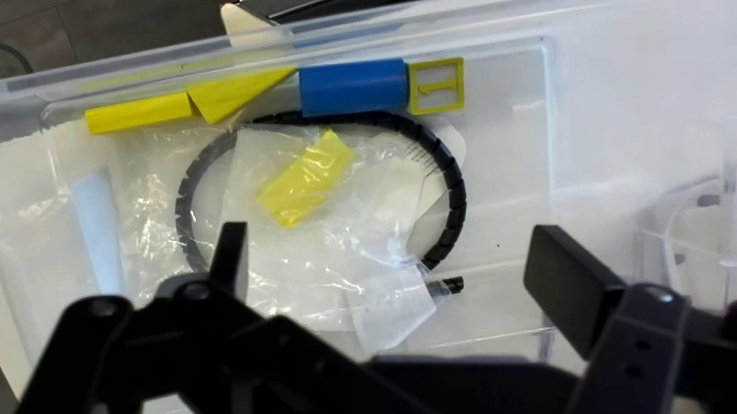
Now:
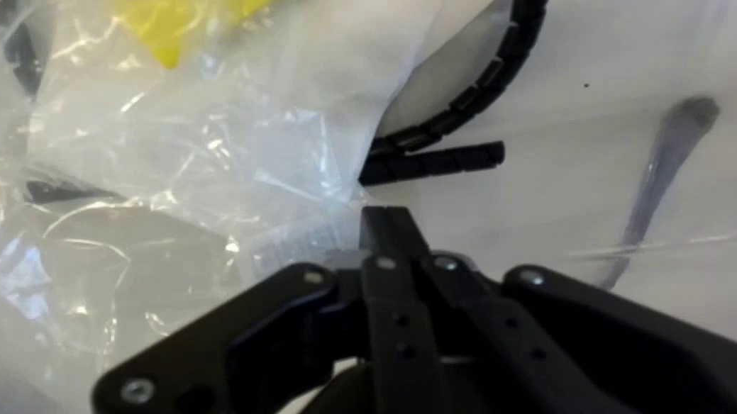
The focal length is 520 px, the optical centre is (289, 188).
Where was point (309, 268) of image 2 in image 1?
on the gripper
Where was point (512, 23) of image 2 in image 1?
[450, 209]
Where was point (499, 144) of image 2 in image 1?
[460, 278]
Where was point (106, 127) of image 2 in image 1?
hidden
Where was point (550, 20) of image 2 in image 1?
[473, 210]
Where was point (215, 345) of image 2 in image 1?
on the gripper
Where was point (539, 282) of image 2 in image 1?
on the gripper
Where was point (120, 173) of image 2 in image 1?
hidden
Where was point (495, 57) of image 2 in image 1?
[445, 227]
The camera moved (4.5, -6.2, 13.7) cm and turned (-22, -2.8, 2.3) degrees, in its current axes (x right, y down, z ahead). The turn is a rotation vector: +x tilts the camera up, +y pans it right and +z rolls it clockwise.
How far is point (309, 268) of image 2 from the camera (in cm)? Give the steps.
Match in image 1: it moves with the camera, so can't triangulate
Estimated depth ≈ 12.2 cm
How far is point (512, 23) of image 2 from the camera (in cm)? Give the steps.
Match in image 1: (450, 209)
Lens distortion: small
With the camera's turn undone = (450, 209) rotated by (22, 2.8, -2.3) degrees = (487, -7)
Shift in y = -7 - 23 = -30 px
Pixels from centre = -7 - 188 = -195 px
Depth = (focal length · move down - pixels from centre · move ahead) / shift = (520 · (-6.2) - (-195) · 13.7) / (-30) = (-3224 - (-2671.5)) / (-30) = -552.5 / (-30) = 18.4 cm
